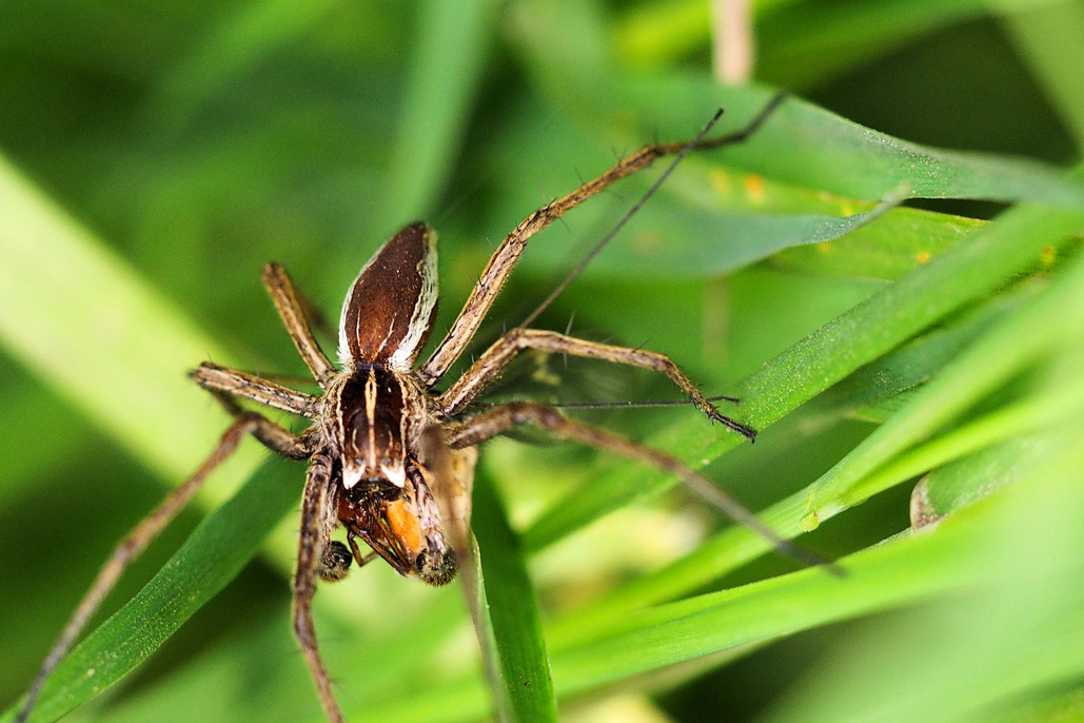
How long is the spider at (403, 437) physically (inches)?

1.4 in

What's the camera depth reading for the spider at (403, 437) (inches)?

2.1 in

